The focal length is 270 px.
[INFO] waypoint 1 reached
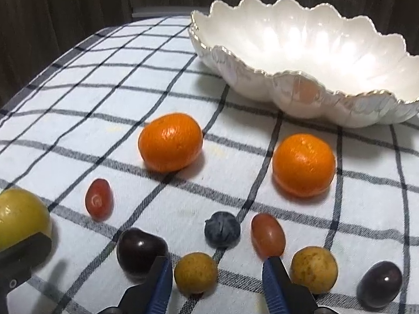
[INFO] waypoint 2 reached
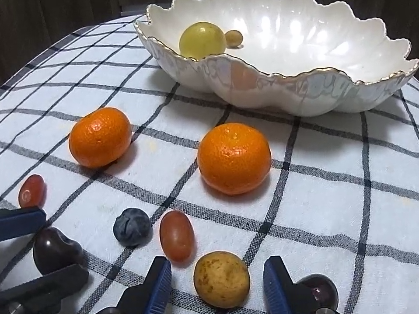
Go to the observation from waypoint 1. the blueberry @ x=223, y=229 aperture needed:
2.2 centimetres
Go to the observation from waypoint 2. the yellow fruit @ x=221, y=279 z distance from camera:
11.2 centimetres
